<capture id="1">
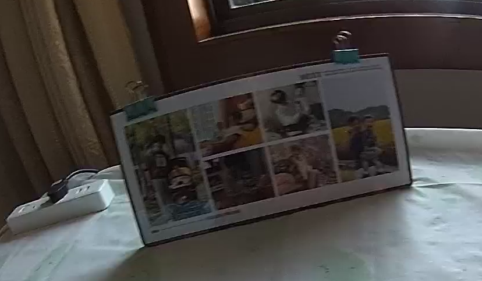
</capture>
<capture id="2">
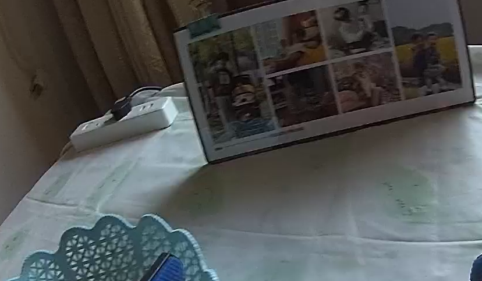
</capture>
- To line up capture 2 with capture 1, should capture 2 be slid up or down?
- down
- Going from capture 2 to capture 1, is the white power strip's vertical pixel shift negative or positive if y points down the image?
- positive
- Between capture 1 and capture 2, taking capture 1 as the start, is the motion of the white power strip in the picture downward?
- no
